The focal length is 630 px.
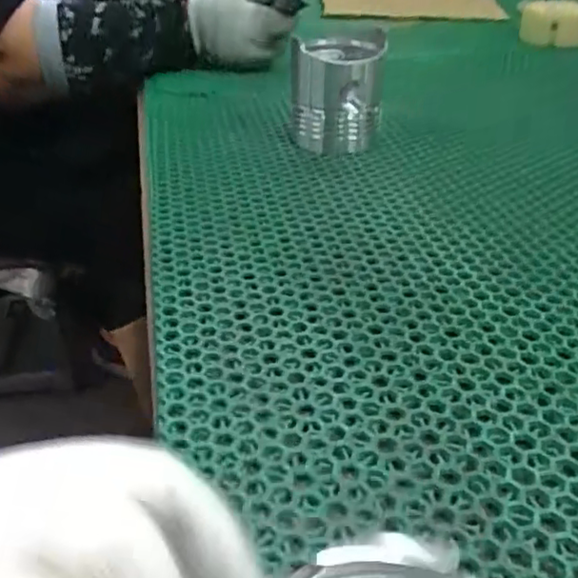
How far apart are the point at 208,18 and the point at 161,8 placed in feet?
0.205

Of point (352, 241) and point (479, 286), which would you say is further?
point (352, 241)

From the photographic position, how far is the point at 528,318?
14.56 inches

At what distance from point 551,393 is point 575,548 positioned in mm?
89

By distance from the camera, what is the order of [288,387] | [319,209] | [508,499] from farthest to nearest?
[319,209] > [288,387] > [508,499]

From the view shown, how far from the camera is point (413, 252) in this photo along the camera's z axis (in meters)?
0.432

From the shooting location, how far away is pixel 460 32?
1.018 meters

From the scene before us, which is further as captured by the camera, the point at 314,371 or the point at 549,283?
the point at 549,283

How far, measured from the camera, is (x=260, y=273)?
1.353 feet

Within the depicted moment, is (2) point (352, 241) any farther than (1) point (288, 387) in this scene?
Yes

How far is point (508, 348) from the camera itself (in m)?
0.347

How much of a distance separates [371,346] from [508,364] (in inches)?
2.87

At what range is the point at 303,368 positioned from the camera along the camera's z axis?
1.107 feet

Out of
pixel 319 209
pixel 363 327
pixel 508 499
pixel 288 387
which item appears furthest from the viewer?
pixel 319 209

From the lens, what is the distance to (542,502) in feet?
0.866

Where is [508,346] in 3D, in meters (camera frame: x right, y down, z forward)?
(0.121, 0.032, 0.348)

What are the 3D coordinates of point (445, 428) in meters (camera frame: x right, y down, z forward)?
(0.075, 0.067, 0.300)

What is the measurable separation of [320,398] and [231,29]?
59.7cm

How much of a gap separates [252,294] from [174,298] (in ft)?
0.159

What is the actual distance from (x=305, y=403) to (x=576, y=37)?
0.821m

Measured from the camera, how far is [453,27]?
103.3 centimetres

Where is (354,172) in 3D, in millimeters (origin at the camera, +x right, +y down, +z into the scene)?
(56, -99, 538)

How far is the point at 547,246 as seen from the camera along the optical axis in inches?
17.10
